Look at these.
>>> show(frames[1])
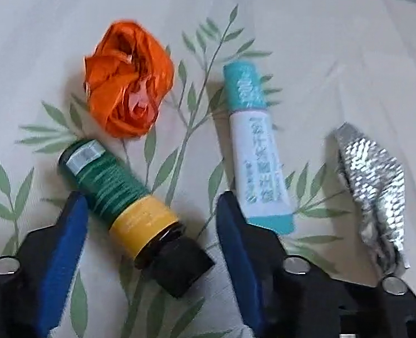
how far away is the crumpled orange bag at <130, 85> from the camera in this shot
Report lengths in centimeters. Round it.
14 centimetres.
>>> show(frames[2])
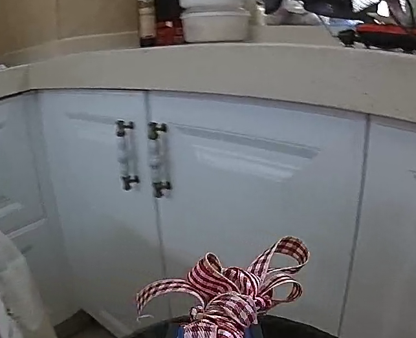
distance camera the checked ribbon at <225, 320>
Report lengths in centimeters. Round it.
12 centimetres.
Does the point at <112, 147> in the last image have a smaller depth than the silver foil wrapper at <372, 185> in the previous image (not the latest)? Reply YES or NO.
NO.
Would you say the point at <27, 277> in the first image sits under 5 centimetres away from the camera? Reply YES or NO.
NO.
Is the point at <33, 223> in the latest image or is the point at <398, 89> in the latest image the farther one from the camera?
The point at <33, 223> in the latest image.
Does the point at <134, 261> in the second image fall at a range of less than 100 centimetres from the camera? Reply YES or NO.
YES.
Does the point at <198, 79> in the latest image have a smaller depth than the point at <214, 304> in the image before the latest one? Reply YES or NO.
NO.
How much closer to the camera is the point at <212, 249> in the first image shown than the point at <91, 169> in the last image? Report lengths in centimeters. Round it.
64 centimetres.
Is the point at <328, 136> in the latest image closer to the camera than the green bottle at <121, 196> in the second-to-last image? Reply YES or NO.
NO.
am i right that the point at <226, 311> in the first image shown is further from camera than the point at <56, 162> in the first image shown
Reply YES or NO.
NO.
